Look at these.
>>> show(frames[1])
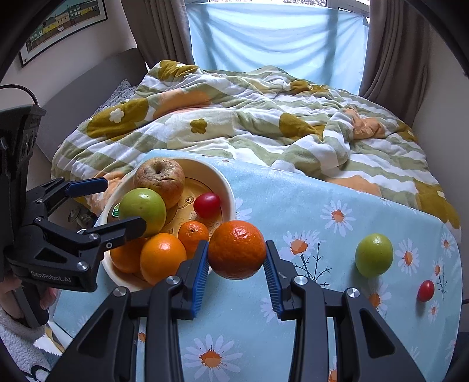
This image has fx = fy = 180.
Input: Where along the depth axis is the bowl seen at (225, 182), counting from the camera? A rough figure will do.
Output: 22 cm
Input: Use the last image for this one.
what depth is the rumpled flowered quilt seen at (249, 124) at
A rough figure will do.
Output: 61 cm
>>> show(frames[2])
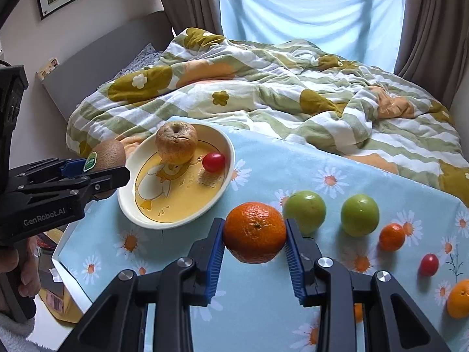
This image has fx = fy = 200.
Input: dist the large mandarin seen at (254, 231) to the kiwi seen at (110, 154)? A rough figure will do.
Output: 15 cm
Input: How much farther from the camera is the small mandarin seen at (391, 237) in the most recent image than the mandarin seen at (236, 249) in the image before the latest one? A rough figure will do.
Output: 10 cm
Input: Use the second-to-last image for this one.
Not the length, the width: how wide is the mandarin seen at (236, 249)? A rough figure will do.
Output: 3 cm
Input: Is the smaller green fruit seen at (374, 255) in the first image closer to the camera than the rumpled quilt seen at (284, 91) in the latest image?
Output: Yes
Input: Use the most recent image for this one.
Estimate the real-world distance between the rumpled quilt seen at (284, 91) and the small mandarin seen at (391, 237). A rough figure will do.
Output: 62 cm
